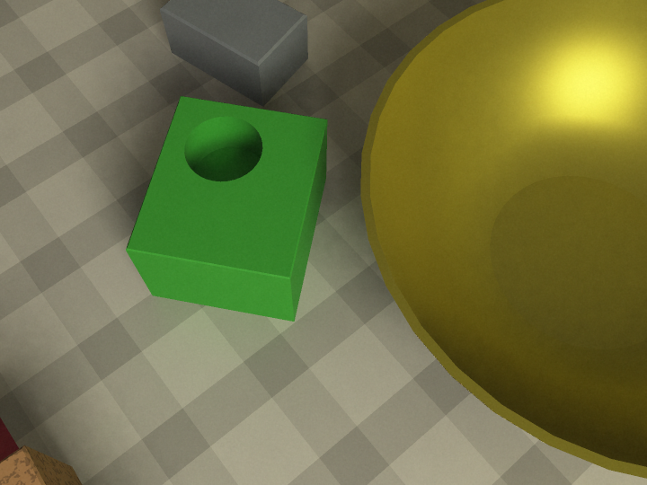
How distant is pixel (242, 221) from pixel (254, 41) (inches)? Around 3.6in
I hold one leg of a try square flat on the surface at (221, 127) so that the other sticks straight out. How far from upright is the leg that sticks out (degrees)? Around 90°
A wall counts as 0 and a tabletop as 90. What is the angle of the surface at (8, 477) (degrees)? Around 90°
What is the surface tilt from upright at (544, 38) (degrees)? Around 27°
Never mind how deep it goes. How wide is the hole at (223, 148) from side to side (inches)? Around 1.1in
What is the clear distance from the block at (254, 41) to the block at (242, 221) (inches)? Around 1.2in
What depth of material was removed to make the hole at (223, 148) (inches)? Around 0.8in
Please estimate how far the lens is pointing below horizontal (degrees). Around 64°
